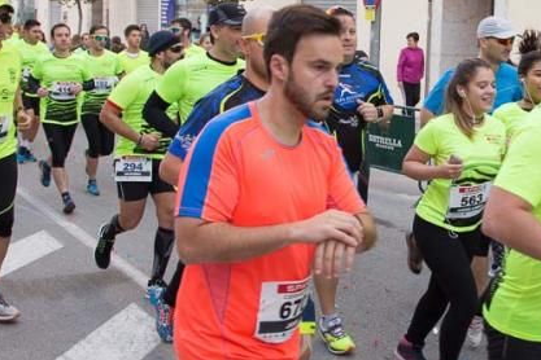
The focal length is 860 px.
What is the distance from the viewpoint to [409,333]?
15.8ft

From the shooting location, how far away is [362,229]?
102 inches

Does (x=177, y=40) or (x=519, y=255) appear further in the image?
(x=177, y=40)

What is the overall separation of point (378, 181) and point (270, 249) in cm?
964

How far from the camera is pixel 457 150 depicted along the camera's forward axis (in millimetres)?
4592

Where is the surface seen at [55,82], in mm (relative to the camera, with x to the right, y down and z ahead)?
(-2498, -1173, 10664)

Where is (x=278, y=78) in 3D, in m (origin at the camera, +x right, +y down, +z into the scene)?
(0.02, -0.29, 2.50)

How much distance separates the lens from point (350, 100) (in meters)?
5.80

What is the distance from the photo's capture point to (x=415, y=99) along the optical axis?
17.9 meters

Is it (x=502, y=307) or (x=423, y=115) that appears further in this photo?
(x=423, y=115)

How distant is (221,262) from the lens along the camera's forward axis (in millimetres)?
2407

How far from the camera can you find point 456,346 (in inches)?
172

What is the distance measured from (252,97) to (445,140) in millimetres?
1283

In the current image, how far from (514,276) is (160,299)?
124 inches

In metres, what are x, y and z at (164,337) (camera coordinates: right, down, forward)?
(-0.62, 0.95, 5.47)

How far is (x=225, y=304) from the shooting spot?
2512mm

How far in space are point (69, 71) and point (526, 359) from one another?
347 inches

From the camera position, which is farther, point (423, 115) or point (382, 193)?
point (382, 193)

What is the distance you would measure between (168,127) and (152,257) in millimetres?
2222

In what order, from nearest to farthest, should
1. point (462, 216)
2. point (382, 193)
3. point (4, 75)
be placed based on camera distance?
point (462, 216) < point (4, 75) < point (382, 193)

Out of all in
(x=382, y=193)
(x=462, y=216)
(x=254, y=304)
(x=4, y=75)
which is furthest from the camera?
(x=382, y=193)

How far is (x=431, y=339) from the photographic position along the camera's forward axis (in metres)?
5.40

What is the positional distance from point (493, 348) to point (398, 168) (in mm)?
8382
